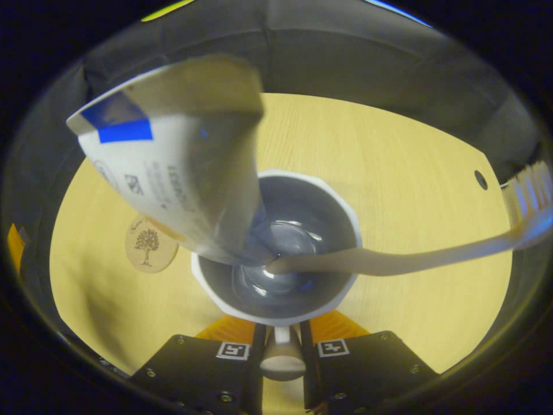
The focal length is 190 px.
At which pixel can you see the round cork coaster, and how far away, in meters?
(150, 242), 0.181 meters

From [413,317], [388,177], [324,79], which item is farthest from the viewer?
[324,79]

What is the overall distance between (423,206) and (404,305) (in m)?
0.15

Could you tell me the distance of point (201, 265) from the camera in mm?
78

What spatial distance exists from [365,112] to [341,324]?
385 mm

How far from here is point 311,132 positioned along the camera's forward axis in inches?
10.30

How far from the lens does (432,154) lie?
24.1 centimetres

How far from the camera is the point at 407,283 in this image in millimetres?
156

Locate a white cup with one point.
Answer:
(216, 291)

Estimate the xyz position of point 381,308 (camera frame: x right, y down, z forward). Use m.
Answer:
(0.113, 0.123, 0.147)

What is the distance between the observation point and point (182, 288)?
0.526ft

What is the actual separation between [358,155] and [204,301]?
0.929ft

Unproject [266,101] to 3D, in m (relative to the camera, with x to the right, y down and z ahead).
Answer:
(-0.020, -0.236, 0.309)

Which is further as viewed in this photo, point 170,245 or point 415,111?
point 415,111

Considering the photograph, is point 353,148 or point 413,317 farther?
point 353,148

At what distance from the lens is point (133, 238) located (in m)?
0.18

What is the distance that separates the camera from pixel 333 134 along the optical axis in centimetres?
26.0

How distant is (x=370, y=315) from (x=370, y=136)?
11.55 inches

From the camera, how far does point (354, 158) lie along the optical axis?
0.24 m

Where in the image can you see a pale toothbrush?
[428,256]
